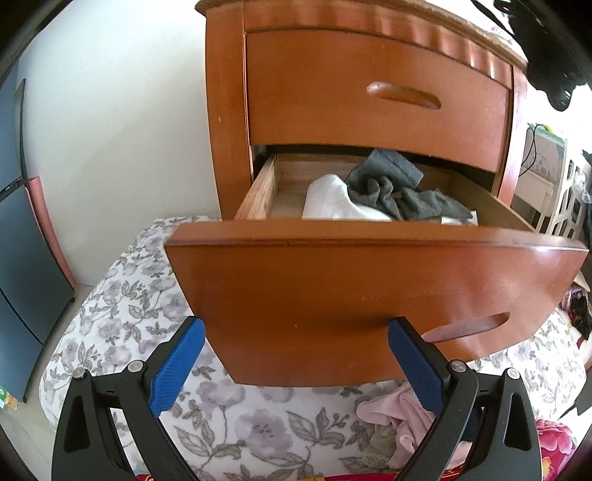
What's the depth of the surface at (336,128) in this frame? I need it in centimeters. 23.6 cm
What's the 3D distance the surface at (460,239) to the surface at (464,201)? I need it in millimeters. 358 mm
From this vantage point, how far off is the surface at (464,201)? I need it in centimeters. 33.2 cm
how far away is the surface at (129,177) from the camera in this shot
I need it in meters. 0.648 m
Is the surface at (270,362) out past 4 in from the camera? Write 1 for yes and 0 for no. 1
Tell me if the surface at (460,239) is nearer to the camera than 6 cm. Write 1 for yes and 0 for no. 0
